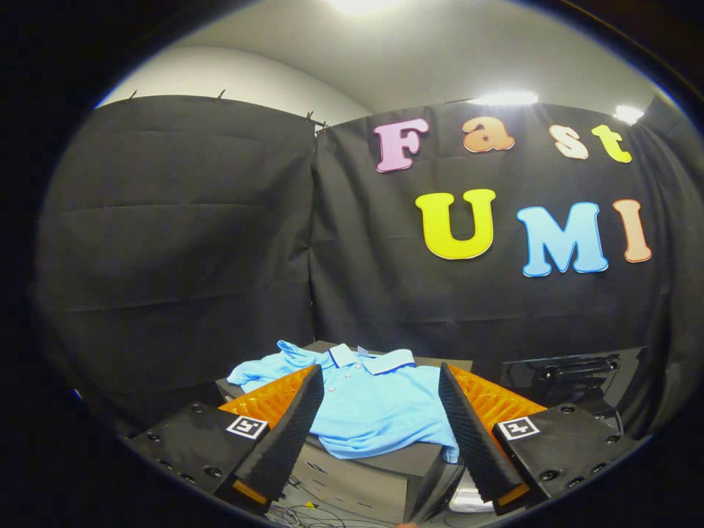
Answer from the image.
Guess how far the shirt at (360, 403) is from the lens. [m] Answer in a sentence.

That's 0.256 m.

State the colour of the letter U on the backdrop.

Yellow

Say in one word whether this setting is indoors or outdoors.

Indoors

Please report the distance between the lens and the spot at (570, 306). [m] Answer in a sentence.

It's about 0.593 m away.

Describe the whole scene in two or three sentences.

A collared shirt lies spread out on a dark surface between the two jaws of a gripper. Behind it hang black cloth curtains, with colourful letters spelling "Fast UMI" on the right side. Bright ceiling lights show at the top, and the round fisheye view leaves the corners dark.

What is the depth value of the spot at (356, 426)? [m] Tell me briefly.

0.208 m, roughly.

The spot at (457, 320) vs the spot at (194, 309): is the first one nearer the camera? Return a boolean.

False

